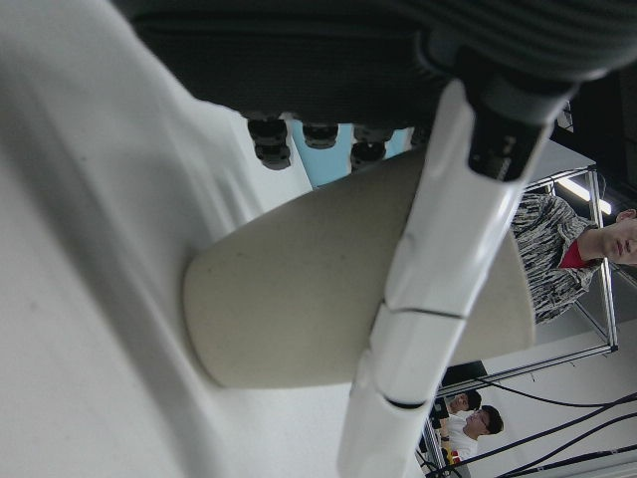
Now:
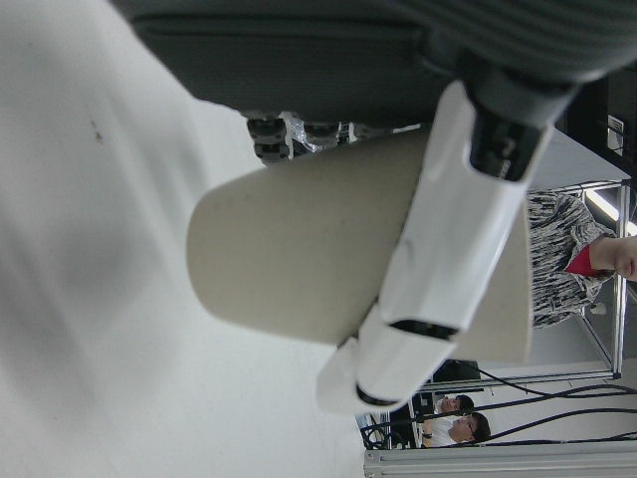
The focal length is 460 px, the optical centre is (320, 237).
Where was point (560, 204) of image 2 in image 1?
[544, 205]
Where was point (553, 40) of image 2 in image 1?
on the gripper
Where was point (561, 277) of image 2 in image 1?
[556, 273]
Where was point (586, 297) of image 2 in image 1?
[581, 287]
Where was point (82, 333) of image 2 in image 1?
out of view
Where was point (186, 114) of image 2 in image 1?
hidden
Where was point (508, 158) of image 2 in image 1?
on the gripper
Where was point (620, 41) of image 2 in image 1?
on the gripper
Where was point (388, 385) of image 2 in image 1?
on the gripper
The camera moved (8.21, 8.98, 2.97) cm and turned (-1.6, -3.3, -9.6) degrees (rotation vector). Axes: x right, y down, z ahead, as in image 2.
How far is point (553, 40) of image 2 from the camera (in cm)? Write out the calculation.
In image 1: it moves with the camera, so can't triangulate
Estimated depth ≈ 6.3 cm
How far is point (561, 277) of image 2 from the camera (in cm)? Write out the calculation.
In image 1: (556, 273)
Lens distortion: small
Corrected for the turn = (556, 273) rotated by (1.6, 3.3, 9.6) degrees = (581, 303)
Parallax in y = 303 - 277 = 26 px
Pixels from centre = 303 - 237 = 66 px
Depth = (focal length · move down - pixels from centre · move ahead) / parallax = (460 · 8.98 - 66 · 2.97) / 26 = (4130.8 - 196.02) / 26 = 3934.78 / 26 = 151.3 cm
